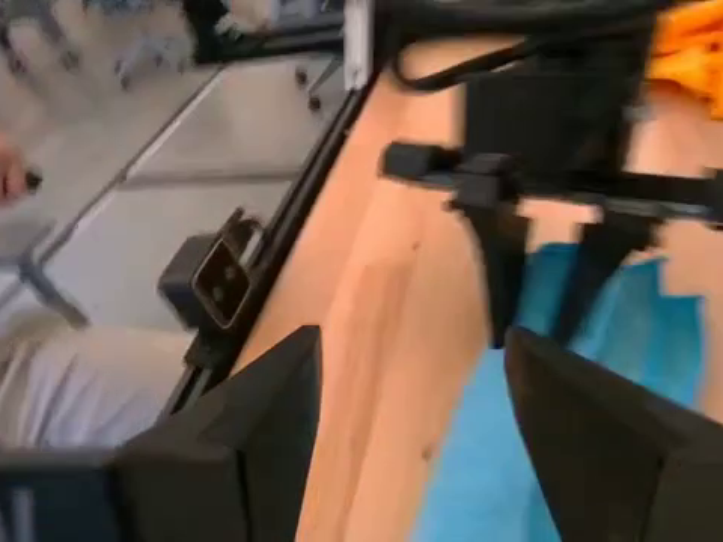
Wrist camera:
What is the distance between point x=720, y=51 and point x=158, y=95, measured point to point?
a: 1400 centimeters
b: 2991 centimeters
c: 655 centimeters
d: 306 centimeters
d
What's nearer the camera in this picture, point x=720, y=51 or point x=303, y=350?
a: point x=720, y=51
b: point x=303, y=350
b
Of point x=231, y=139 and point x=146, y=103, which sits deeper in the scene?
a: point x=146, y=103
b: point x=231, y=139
a
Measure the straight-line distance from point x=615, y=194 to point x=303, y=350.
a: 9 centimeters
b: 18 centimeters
b
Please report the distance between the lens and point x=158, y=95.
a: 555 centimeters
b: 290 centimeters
b
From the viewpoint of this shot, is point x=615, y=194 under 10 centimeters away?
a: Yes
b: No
b
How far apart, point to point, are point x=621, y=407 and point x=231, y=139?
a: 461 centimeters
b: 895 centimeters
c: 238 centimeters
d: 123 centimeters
c
